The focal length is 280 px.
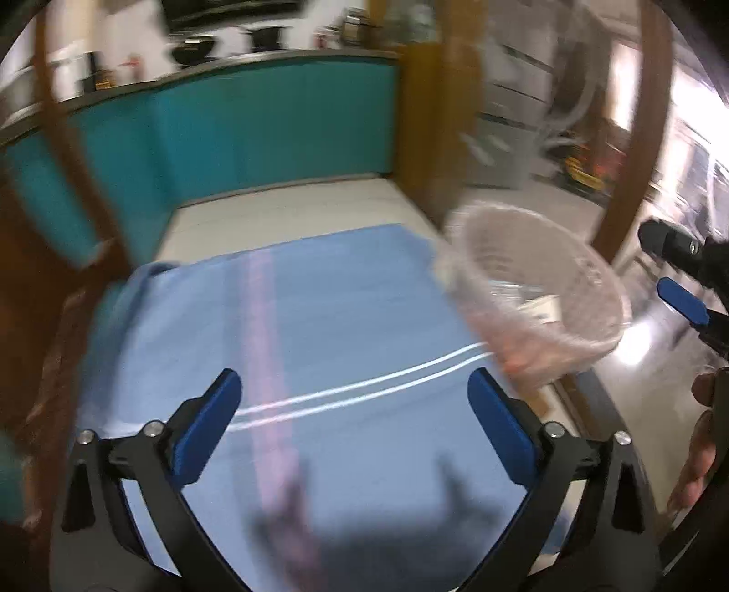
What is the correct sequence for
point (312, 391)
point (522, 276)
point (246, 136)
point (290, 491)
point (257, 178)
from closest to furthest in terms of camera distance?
point (290, 491)
point (312, 391)
point (522, 276)
point (246, 136)
point (257, 178)

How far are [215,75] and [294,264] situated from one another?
4.223 feet

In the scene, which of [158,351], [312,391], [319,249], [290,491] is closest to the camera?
[290,491]

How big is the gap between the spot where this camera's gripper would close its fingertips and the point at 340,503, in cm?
12.2

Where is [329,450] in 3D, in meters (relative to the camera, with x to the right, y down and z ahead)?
(-0.018, 0.121, 0.192)

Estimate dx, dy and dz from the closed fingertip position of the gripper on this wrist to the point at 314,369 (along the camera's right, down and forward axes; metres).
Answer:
(-0.035, 0.033, 0.114)

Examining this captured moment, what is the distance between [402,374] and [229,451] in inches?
6.44

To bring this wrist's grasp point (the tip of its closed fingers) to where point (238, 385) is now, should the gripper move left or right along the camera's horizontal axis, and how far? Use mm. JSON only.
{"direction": "left", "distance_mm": 46}

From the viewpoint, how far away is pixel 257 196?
1403mm

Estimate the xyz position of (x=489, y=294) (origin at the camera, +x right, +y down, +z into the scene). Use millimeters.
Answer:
(130, 1, 245)

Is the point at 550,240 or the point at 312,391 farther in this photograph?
the point at 550,240

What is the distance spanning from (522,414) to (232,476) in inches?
8.15

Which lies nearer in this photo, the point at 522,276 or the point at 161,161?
the point at 522,276

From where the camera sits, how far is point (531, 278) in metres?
0.41

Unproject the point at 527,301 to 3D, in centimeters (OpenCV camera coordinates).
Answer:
(28.8, 1.3, 39.8)

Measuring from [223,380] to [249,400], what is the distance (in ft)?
0.48

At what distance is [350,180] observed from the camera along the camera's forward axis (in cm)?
155.8

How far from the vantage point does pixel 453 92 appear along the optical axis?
2.739 ft

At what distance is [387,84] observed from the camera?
117.7 cm

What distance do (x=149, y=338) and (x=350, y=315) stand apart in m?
0.24

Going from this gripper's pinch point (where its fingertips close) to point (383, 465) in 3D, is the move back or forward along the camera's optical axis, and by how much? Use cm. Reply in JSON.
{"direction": "forward", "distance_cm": 5.2}

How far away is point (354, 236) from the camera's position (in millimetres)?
384

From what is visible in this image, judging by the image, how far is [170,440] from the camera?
60 millimetres

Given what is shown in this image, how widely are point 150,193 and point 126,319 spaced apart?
3.522 feet

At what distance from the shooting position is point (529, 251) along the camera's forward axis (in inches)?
15.73

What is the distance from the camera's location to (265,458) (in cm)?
18.4

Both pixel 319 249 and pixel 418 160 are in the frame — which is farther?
pixel 418 160
